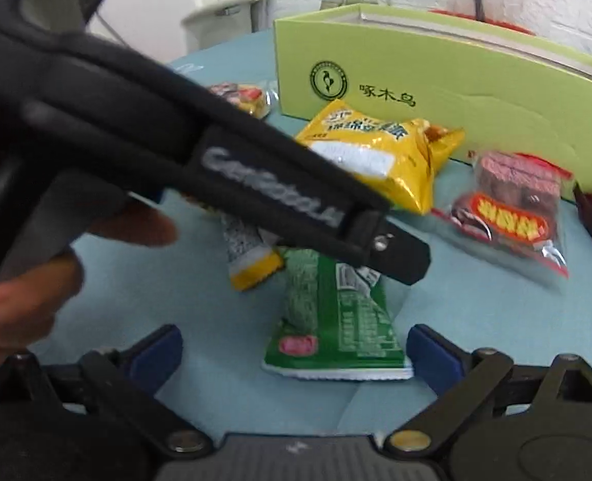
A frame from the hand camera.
> Is the green snack packet at (336,322) more remote from the camera than the point at (459,356)?
Yes
> Is the point at (208,395) more remote from the camera than the lime green box at (441,85)?
No
> Is the point at (261,293) more remote from the camera than the point at (331,140)?
No
> Is the point at (422,425) more remote from the camera than the yellow bag at (379,152)?
No
> Estimate the distance between the camera and the point at (449,360). A rough figure will do.
101 millimetres
> I want to know how far the point at (43,255) is from the camera. A rough figure will do.
101 millimetres
